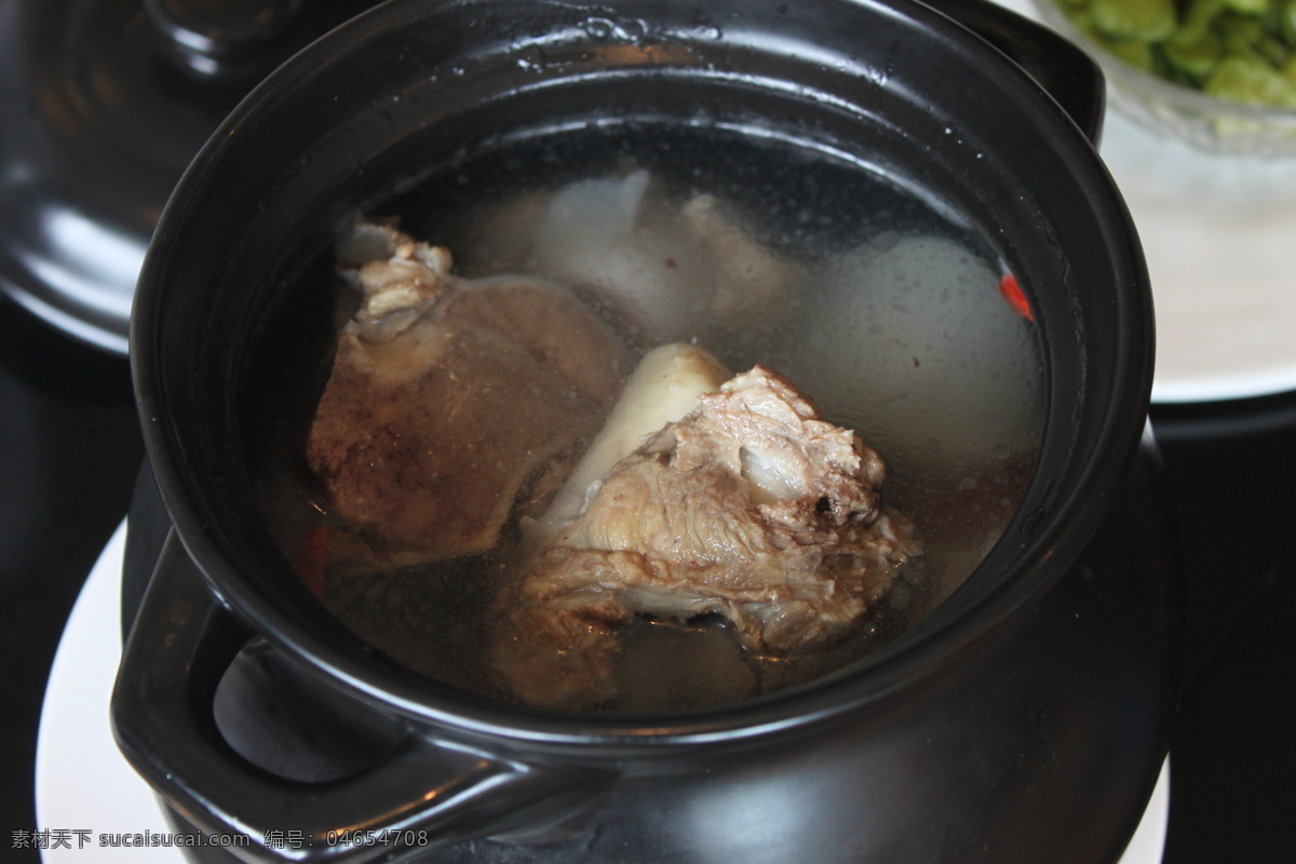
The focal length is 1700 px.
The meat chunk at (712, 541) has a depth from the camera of 11.9 inches.
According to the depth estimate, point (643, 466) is 12.2 inches from the camera.
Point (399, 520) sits 12.2 inches from the camera.
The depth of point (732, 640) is 11.8 inches.
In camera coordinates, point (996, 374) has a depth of 12.9 inches.
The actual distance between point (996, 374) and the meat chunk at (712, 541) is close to 2.7 inches.
